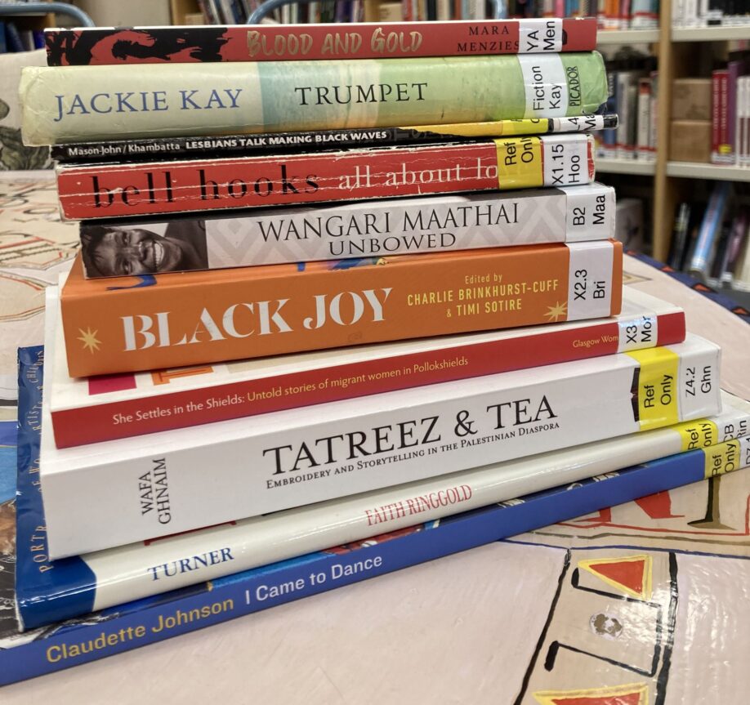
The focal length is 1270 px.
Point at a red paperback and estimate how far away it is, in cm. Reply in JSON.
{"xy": [314, 42], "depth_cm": 44.3}
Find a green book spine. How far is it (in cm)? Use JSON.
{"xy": [302, 96], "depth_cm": 43.9}
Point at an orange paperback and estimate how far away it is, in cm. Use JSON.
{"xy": [331, 305], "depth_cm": 44.1}
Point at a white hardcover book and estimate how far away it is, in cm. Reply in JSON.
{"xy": [359, 443], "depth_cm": 42.5}
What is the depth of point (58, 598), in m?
0.38
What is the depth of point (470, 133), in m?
0.46
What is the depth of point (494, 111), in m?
0.46
